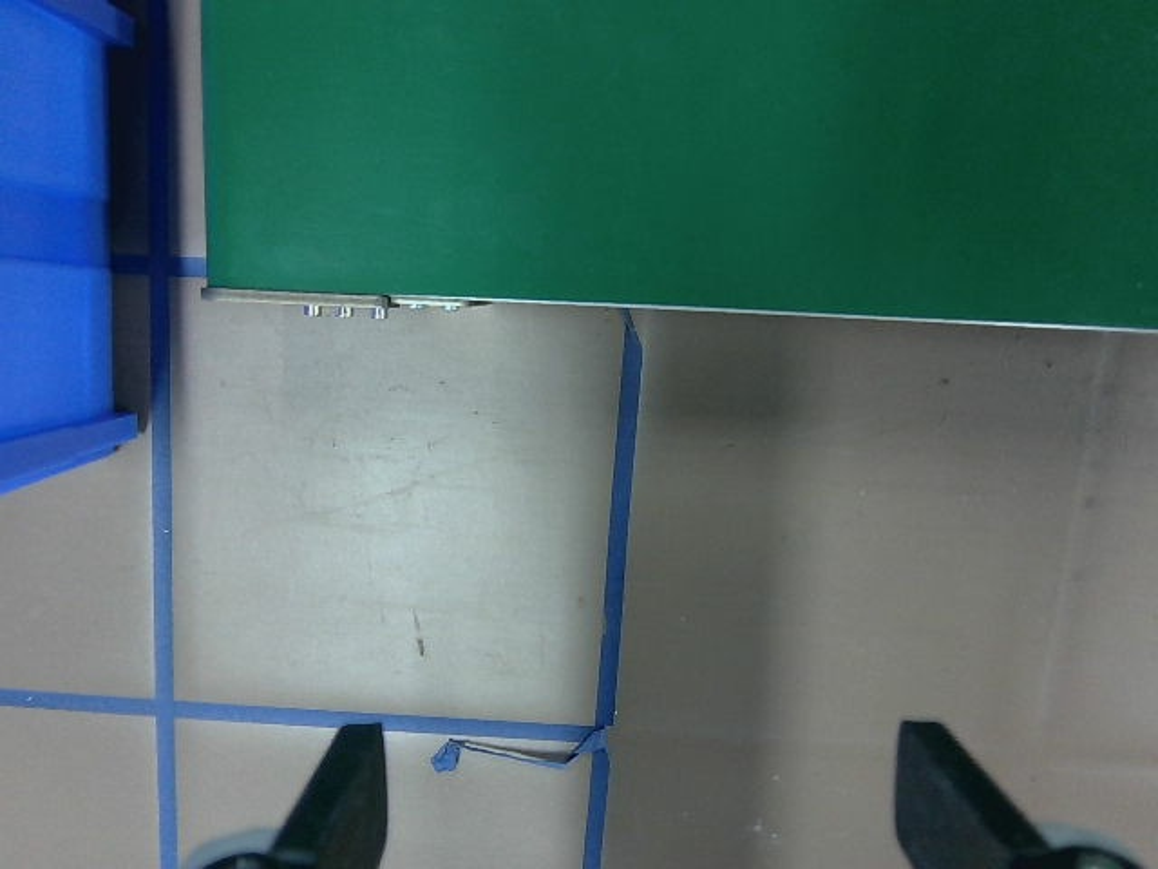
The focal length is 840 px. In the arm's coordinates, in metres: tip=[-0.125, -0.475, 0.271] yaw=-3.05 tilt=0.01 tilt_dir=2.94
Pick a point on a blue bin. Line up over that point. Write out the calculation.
Blue bin: at (58, 420)
Going straight down, the gripper lands at: (608, 486)
Error right in the picture ≈ -0.250 m
Error up in the picture ≈ 0.046 m
Picture right, in the arm's axes = (cos(yaw), sin(yaw)) = (cos(-3.05), sin(-3.05)) = (-0.996, -0.091)
Picture up, in the arm's axes = (-sin(yaw), cos(yaw)) = (0.091, -0.996)
Move = error right * picture right + error up * picture up = -0.250 * (-0.996, -0.091) + 0.046 * (0.091, -0.996) = (0.253, -0.023) m
Goal = tip + move = (-0.125, -0.475) + (0.253, -0.023) = (0.128, -0.498) m
Distance to move = sqrt(0.253^2 + (-0.023)^2) = 0.254 m
Lined up to begin with (within 0.02 m)? 0.254 >= 0.02, so no
